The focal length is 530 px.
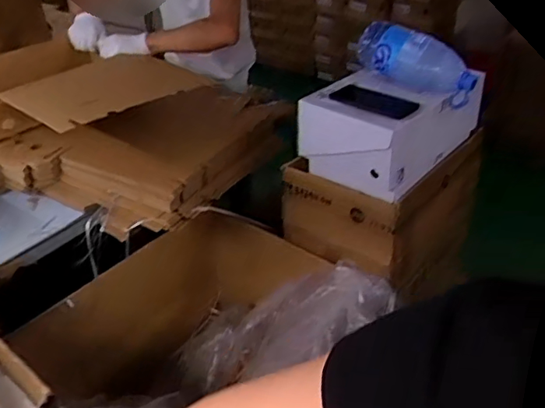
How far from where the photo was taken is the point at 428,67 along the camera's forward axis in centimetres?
105.6

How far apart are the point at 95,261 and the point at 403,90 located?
704mm

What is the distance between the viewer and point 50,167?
1141 millimetres

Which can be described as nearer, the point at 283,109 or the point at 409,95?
the point at 409,95

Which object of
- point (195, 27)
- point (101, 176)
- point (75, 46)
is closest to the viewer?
point (101, 176)

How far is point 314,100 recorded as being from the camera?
1.009 m

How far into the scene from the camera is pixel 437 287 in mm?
1270

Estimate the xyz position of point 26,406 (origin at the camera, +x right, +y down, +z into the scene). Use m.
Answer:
(-0.341, 0.280, 0.739)

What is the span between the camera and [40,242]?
1.064m

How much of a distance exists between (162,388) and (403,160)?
75.4 centimetres

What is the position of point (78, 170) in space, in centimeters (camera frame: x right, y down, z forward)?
(-40.9, -7.1, 112.5)

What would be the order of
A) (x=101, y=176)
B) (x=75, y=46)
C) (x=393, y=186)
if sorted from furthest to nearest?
1. (x=75, y=46)
2. (x=101, y=176)
3. (x=393, y=186)

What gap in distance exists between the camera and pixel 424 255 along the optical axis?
3.824ft

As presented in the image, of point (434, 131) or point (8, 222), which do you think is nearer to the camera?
point (434, 131)

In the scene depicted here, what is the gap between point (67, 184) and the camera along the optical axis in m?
1.151

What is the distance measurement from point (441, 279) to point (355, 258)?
0.947 feet

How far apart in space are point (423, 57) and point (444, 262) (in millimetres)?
496

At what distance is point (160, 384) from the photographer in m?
1.237

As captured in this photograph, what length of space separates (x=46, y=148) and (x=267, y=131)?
505 mm

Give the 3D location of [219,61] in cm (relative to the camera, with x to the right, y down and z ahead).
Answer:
(-15.1, -40.3, 151.5)

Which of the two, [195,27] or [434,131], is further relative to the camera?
[195,27]

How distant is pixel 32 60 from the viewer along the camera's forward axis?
1443 mm

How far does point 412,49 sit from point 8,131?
898mm
